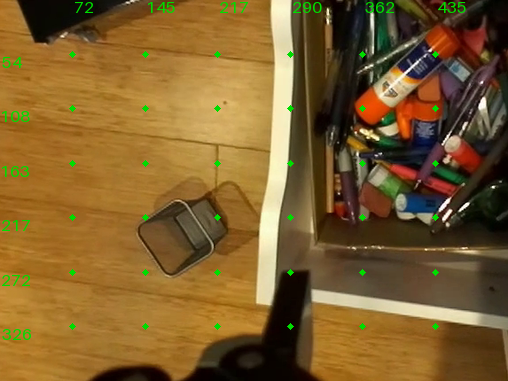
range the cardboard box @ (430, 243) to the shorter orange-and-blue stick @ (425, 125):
0.111 m
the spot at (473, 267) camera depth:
0.624 m
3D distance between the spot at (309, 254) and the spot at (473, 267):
0.164 m
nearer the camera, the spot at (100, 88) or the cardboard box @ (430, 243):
the cardboard box @ (430, 243)
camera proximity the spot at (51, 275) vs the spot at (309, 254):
the spot at (309, 254)
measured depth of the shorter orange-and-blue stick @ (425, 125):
0.596 m
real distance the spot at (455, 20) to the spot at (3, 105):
0.883 m
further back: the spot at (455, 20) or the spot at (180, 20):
the spot at (180, 20)
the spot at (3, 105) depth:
1.215 m
